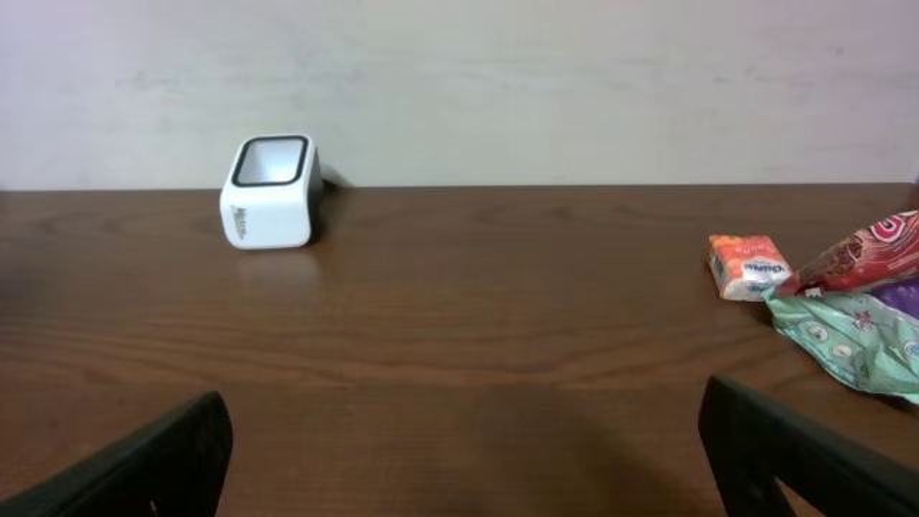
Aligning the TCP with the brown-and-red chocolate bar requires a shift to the right.
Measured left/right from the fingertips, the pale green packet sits twenty-seven centimetres right.
